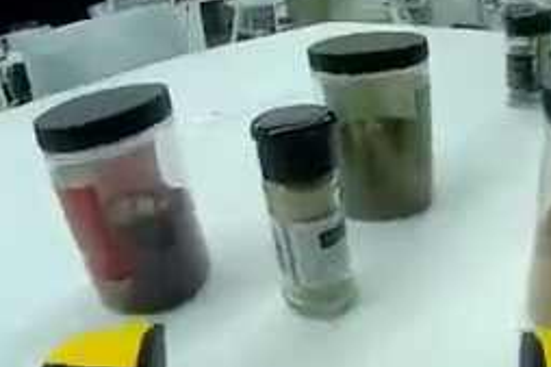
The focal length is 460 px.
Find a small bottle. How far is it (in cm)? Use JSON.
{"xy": [296, 144], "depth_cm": 20.0}
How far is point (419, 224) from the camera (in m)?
0.305
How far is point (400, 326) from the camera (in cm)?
21.7
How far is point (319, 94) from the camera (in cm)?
31.1
